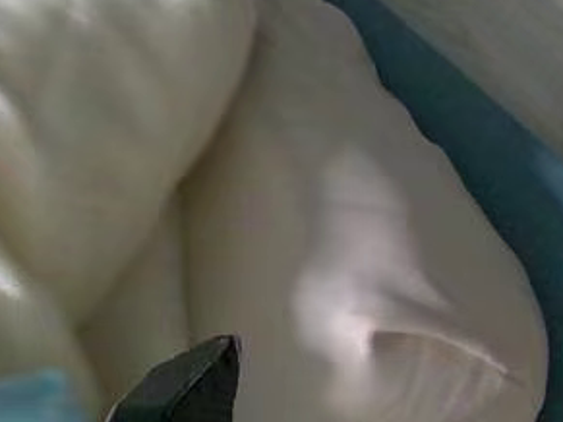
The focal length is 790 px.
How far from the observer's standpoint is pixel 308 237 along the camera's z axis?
305 millimetres

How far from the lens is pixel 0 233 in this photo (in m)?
0.231

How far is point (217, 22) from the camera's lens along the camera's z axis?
308 mm

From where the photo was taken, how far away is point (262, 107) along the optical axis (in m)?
0.342

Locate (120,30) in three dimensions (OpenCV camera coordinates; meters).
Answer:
(-0.053, -0.061, 0.279)

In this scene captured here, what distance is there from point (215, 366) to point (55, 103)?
0.165m

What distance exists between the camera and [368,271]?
0.299 metres

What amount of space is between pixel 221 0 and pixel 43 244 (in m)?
0.122

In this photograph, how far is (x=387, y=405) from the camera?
28.1cm

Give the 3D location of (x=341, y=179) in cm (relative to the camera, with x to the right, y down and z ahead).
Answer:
(2.6, -1.3, 32.6)

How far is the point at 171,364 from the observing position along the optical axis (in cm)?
10.6

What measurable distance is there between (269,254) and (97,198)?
71mm

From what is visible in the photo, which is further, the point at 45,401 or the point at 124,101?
the point at 124,101

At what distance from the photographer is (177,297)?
302 millimetres

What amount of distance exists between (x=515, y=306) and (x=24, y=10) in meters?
0.233

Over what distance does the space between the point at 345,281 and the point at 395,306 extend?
0.021 meters

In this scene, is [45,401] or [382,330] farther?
[382,330]

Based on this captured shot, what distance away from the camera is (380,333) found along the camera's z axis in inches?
11.15

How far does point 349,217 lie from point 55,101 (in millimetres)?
120

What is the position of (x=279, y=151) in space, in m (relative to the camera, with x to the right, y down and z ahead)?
(0.000, -0.024, 0.328)
